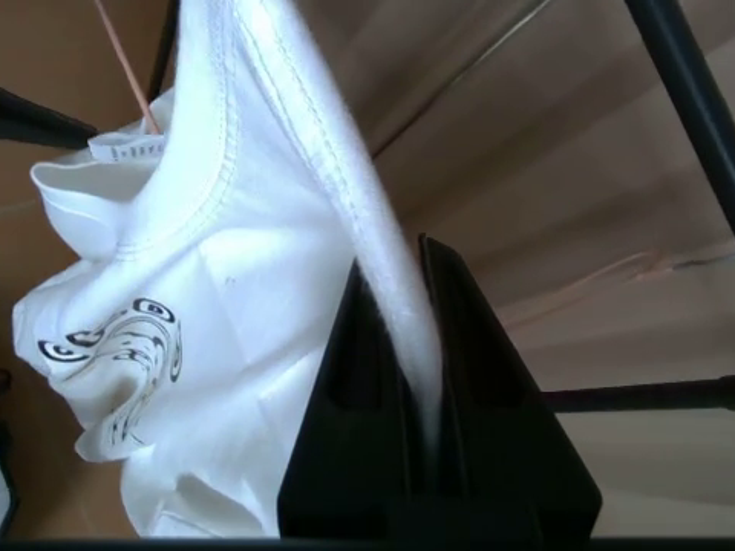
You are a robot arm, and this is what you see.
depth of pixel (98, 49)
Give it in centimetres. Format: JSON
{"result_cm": 124.5}
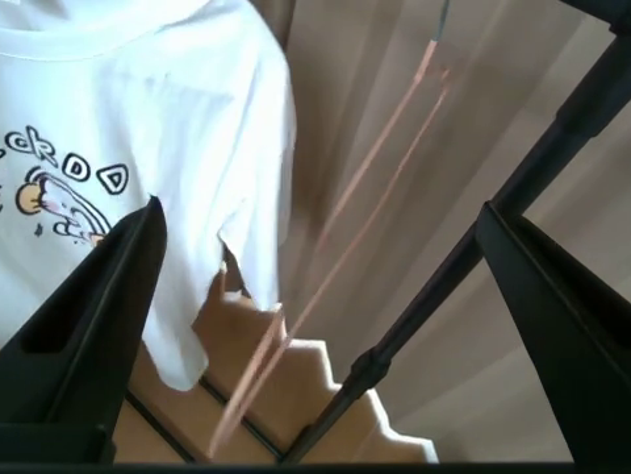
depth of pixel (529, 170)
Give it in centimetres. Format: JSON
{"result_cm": 24.5}
